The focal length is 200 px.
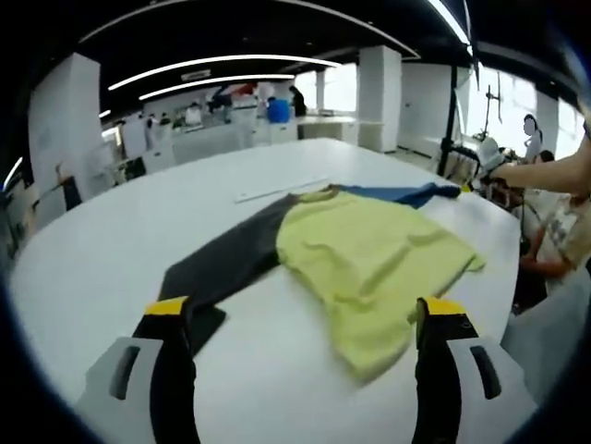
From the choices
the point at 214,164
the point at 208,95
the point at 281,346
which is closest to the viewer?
the point at 281,346

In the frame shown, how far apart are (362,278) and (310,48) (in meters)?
5.91

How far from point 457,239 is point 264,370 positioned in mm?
404

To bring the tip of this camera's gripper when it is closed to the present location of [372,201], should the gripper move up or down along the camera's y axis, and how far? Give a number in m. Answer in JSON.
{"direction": "up", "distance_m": 0.089}

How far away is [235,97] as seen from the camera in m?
4.97

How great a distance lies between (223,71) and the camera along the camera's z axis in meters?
4.64

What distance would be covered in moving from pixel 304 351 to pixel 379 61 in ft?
16.07

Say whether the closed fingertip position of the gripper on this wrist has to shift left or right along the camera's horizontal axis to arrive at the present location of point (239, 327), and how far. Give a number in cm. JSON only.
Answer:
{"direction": "left", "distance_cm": 7.2}

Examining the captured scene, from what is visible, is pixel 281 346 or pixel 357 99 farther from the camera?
pixel 357 99

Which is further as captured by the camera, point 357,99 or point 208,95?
point 208,95

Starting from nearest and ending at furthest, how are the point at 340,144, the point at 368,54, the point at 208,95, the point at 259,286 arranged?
the point at 259,286, the point at 340,144, the point at 368,54, the point at 208,95

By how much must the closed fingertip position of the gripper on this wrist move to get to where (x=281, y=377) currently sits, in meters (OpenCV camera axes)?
(-0.020, 0.109, 0.022)

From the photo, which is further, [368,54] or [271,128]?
[368,54]

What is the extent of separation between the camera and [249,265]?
280mm

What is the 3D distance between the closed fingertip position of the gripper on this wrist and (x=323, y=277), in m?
0.14

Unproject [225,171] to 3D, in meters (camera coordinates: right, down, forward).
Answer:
(-0.288, -0.170, 0.675)

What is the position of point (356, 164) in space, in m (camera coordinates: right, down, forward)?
(0.206, -0.206, 0.720)

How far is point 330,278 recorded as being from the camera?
0.844 ft

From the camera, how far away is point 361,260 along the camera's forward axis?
0.27 m

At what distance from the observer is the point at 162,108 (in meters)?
4.19

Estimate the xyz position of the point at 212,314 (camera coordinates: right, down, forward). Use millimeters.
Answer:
(-114, 121, 207)

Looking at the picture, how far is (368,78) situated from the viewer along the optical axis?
351.9cm

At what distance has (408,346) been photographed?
163 millimetres

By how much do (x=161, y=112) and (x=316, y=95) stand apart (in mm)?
4999

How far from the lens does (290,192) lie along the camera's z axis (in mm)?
496

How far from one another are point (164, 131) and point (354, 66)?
505.5cm

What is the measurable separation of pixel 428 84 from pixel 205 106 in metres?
6.27
